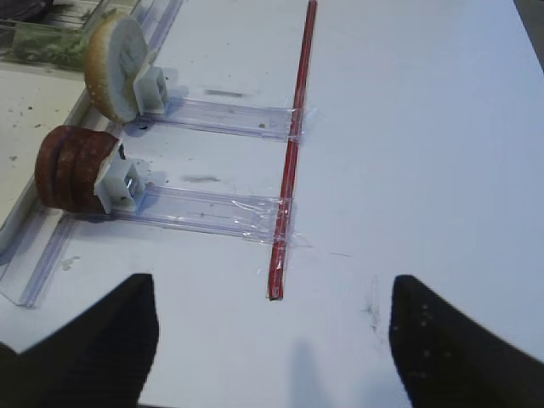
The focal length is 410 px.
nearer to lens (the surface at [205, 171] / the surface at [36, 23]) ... surface at [205, 171]
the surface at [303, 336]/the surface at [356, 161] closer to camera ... surface at [303, 336]
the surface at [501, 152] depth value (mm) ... 394
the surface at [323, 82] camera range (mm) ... 442
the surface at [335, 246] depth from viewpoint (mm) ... 326
